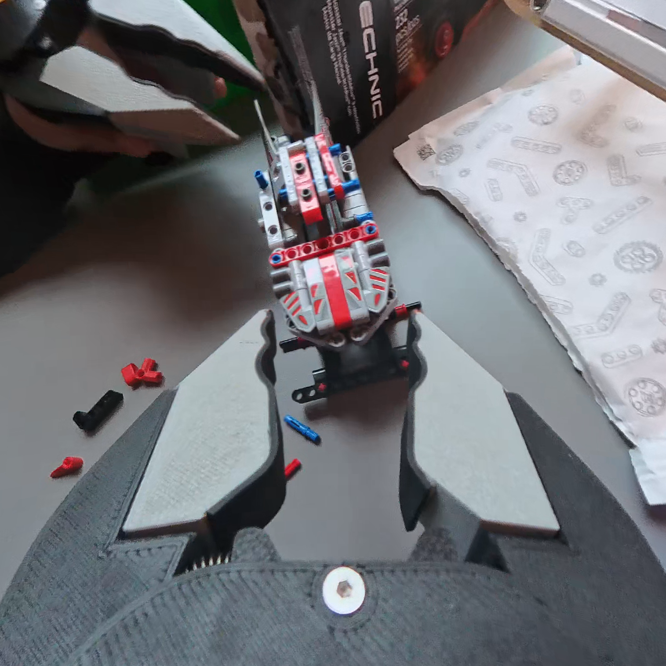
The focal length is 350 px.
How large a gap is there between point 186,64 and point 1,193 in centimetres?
21.0

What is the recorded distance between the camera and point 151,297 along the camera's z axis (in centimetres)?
28.2

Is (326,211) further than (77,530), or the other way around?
(326,211)

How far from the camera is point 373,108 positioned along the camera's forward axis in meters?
0.28

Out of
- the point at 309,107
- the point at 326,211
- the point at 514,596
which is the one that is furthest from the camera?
the point at 309,107

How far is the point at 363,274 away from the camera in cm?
16.2

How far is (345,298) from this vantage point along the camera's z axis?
16.0 centimetres

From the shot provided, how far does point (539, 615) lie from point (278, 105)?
0.28 meters

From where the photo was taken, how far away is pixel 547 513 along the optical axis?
6.2 centimetres

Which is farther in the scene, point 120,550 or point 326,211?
point 326,211

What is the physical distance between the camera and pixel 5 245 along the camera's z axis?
316 mm

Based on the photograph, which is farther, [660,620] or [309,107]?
[309,107]

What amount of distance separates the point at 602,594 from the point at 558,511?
1.3 cm

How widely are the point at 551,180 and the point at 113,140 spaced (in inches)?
11.04

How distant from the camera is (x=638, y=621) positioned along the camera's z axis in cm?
4.7

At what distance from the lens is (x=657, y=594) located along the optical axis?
50 mm

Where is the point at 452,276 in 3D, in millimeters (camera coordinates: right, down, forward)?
(78, -37, 231)

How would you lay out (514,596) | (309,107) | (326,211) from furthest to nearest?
(309,107) → (326,211) → (514,596)

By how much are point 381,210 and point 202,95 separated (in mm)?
138

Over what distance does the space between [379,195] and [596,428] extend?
0.21 meters

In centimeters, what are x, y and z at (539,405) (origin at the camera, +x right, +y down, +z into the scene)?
(11.3, 3.9, 18.8)

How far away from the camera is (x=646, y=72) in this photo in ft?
0.56

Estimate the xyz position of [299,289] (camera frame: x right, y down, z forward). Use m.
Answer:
(-0.015, -0.020, 0.165)
